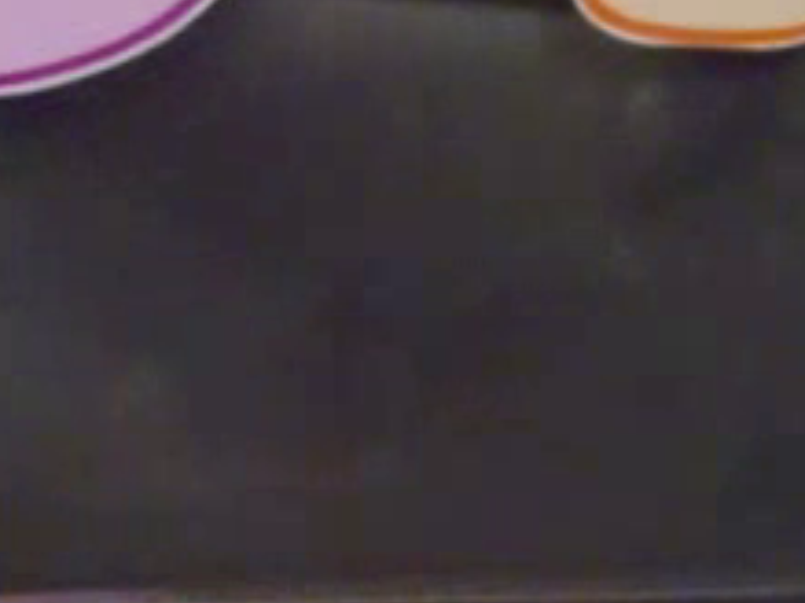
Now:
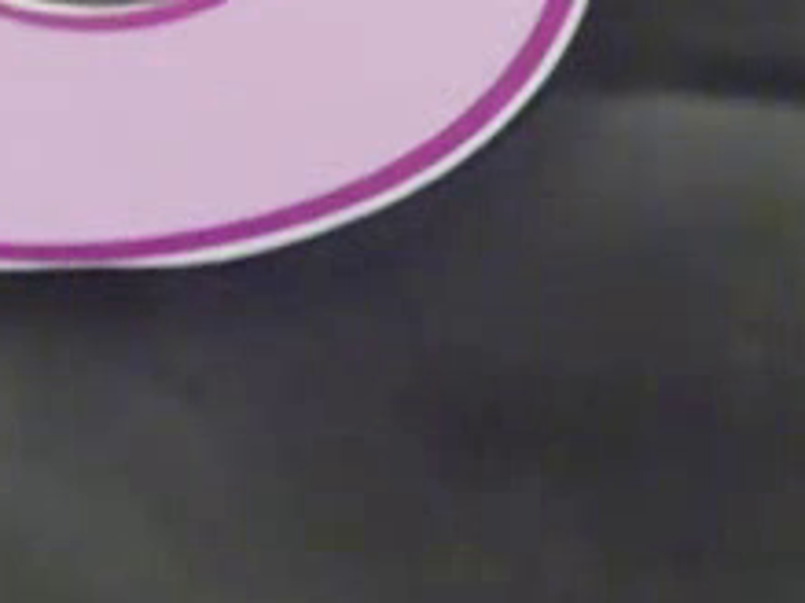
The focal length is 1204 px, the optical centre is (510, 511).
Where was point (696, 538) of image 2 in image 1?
[329, 292]
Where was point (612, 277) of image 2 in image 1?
[270, 111]
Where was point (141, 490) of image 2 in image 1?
out of view
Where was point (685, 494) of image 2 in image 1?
[320, 260]
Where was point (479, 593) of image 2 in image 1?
[179, 328]
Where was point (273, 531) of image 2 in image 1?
[40, 281]
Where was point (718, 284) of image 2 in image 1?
[342, 117]
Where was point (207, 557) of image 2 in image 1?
out of view
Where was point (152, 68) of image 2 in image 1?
out of view
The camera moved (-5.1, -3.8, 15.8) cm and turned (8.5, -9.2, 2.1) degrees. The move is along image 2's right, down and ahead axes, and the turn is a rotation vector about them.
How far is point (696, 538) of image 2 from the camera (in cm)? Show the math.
Match in image 1: (329, 292)
Lens distortion: too large to triangulate
Depth by eye ~ 34.1 cm
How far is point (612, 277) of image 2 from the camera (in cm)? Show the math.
Match in image 1: (270, 111)
Lens distortion: too large to triangulate
Depth by eye ~ 30.2 cm
